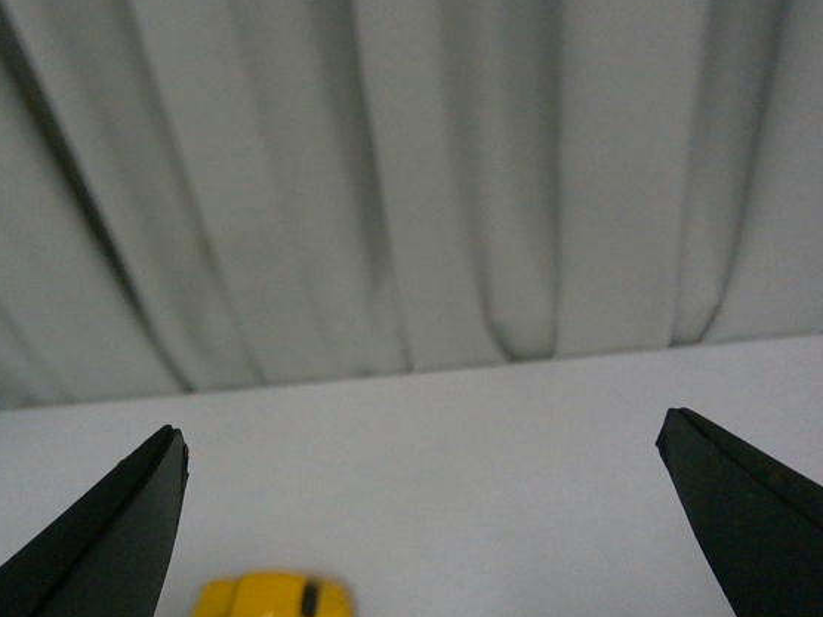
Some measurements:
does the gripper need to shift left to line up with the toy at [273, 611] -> Yes
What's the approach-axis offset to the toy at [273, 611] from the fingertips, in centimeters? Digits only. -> 12.9
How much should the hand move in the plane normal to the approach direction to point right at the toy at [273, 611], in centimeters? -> 5.3 left; 26.3 down
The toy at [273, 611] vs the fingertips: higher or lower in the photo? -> Lower
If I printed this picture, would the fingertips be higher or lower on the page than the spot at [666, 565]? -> Higher
